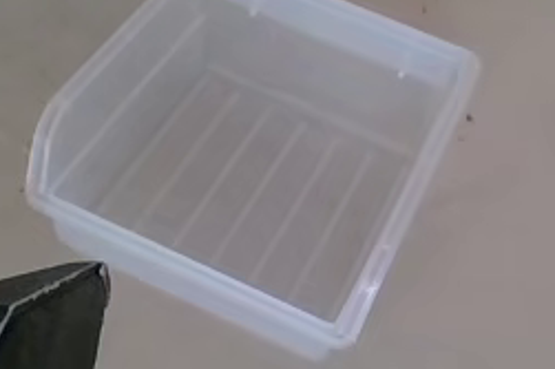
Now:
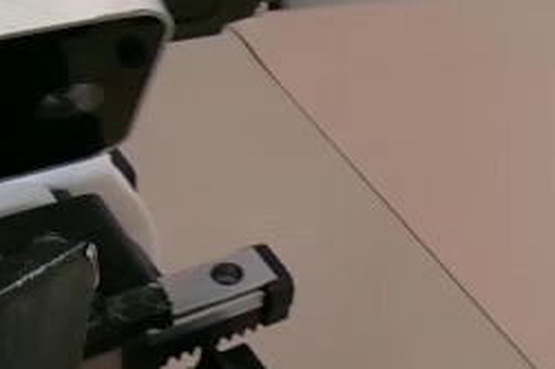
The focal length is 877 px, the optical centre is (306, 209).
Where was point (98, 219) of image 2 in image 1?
moved
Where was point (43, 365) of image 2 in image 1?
on the gripper
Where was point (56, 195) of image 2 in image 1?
out of view
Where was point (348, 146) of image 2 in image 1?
out of view
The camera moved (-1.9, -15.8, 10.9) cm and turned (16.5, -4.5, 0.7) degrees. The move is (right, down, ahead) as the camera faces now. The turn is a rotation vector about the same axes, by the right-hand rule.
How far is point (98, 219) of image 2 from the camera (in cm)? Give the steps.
Match in image 1: it moved, so can't triangulate
Depth ≈ 14.1 cm
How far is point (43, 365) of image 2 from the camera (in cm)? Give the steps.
Match in image 1: it moves with the camera, so can't triangulate
Depth ≈ 8.4 cm
